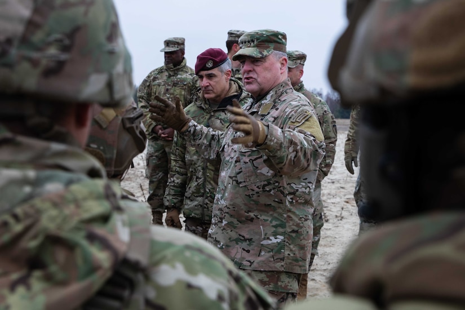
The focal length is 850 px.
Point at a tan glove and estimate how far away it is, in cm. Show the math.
Location: (246, 126)
Edges: (230, 105), (260, 144)
Size in pixels = √((260 − 230)² + (144 − 105)²) = 49 px
True size ≈ 20.5 cm
Distance = focal length × true size ÷ size in pixels = 850 × 20.5 ÷ 49 = 355.6 cm
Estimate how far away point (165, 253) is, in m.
2.388
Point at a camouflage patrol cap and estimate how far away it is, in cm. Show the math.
Location: (261, 43)
Edges: (233, 56), (286, 38)
Size in pixels = √((286 − 233)² + (56 − 38)²) = 56 px
True size ≈ 27.2 cm
Distance = focal length × true size ÷ size in pixels = 850 × 27.2 ÷ 56 = 412.9 cm
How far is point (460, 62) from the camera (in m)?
2.044
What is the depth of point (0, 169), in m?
2.266
